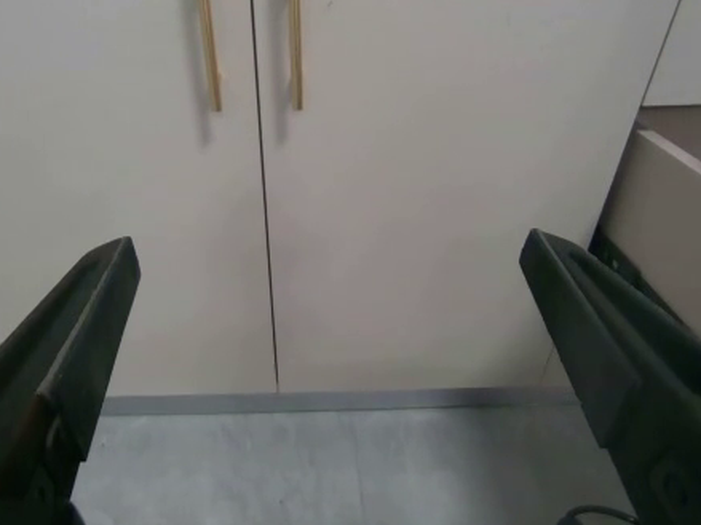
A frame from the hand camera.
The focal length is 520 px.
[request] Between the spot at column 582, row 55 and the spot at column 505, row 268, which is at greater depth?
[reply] The spot at column 505, row 268
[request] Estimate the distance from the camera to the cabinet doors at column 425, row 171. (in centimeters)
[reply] 60.0 cm
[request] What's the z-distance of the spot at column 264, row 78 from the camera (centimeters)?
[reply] 52.0 cm
